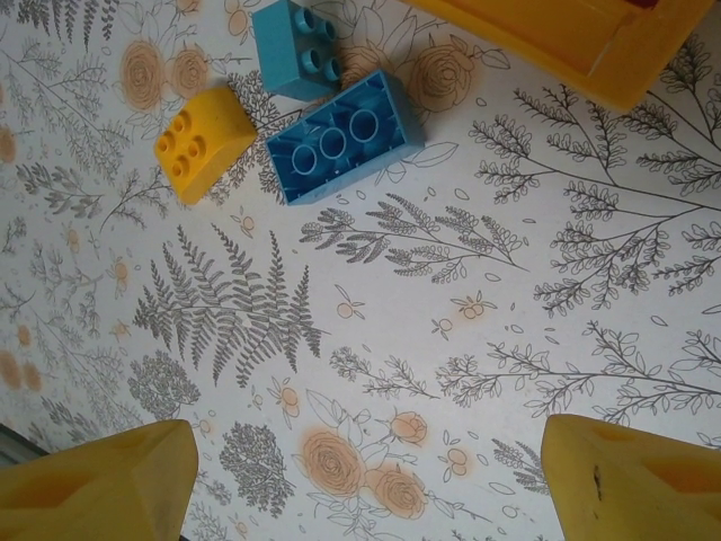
Estimate the camera's range to pixel [425, 162]. Measure in m. Roughly is fine.
0.19
Compute the norm of the vector from pixel [612, 520] to pixel [425, 162]. Measure in m. Roughly is fine.
0.15
Give me the depth of pixel [313, 476]. Measure in m. Roughly is fine.
0.25
Is distance camera to pixel [113, 318] smaller than 0.17 m? Yes or no?
no
How far back is pixel [398, 184] relative to pixel [612, 520], as seen by the camera, in m? Roughly is fine.
0.13
what is distance of pixel [180, 91] to the camera
Measure in m. Roughly is fine.
0.25
What's the z-distance of pixel [412, 29] from the camera, in m? Roughly is fine.
0.18
